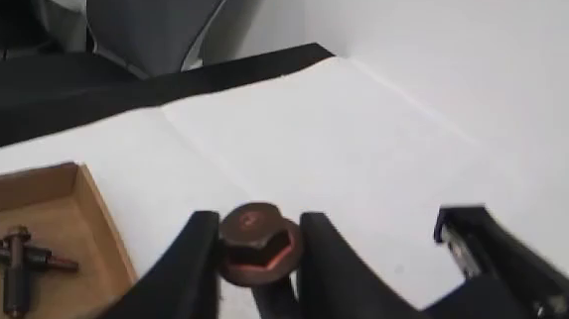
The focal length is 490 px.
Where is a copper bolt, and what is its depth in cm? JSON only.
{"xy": [251, 245], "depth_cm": 9.9}
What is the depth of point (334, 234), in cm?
10.2
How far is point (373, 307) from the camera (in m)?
0.076
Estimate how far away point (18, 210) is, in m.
0.461
